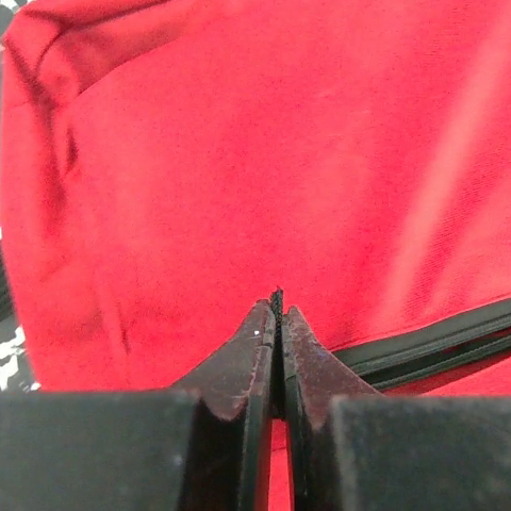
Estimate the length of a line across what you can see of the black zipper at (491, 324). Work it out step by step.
Physical size ≈ 2.2 cm
Endpoints: (486, 305), (500, 352)
Apparent size = √((500 - 486)² + (352 - 305)²) = 49 px
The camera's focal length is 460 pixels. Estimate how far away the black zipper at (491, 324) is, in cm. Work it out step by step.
Depth = focal length × physical size / apparent size = 460 × 2.2 / 49 = 20.7 cm
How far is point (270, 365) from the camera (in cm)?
9.5
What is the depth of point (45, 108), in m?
0.21
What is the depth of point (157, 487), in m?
0.03
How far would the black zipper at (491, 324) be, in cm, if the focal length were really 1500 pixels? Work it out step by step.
Depth = focal length × physical size / apparent size = 1500 × 2.2 / 49 = 67.3 cm
